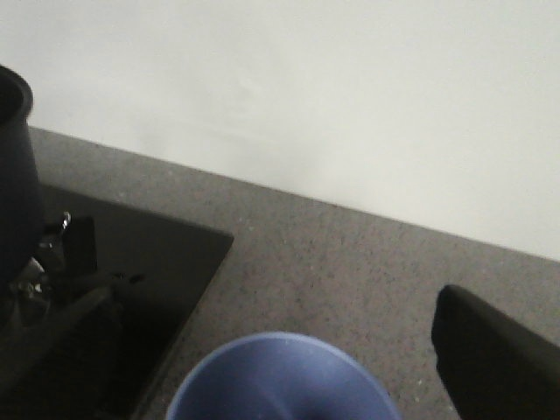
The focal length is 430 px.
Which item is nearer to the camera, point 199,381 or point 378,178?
point 199,381

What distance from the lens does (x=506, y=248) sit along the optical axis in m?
0.443

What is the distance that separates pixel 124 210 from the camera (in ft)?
1.288

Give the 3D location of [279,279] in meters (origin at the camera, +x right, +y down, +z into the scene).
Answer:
(0.002, 0.066, 0.357)

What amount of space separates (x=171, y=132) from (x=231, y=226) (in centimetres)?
13.4

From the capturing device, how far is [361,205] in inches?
17.95

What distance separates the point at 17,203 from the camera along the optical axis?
22.2cm

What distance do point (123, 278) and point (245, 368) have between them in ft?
0.550

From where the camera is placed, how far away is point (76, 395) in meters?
0.080

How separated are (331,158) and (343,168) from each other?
0.64 inches

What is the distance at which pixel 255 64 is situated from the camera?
400 millimetres

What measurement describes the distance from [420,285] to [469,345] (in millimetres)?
306

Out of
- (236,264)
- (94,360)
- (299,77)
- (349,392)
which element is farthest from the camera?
(299,77)

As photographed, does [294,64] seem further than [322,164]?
No

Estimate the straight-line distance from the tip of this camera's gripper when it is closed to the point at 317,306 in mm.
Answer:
231

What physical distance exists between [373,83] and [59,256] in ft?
0.939

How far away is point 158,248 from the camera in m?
0.359

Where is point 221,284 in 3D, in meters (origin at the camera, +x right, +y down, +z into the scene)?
(-0.044, 0.068, 0.343)

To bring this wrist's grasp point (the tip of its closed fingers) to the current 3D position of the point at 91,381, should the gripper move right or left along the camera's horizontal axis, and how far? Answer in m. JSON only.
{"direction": "left", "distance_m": 0.040}

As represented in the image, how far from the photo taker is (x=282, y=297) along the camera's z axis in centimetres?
34.0

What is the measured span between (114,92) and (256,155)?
16.3cm

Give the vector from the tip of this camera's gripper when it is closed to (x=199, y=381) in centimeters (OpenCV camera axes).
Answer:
(-3.5, 4.3, 6.4)

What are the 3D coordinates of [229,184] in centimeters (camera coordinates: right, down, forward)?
(-5.1, -1.7, 45.7)

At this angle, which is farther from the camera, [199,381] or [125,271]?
[125,271]

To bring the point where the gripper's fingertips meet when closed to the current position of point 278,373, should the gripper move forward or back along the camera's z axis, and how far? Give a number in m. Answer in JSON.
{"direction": "forward", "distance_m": 0.077}

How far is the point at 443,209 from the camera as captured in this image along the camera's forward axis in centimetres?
43.7

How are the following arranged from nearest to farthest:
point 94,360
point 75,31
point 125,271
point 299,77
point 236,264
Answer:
point 94,360
point 125,271
point 236,264
point 299,77
point 75,31
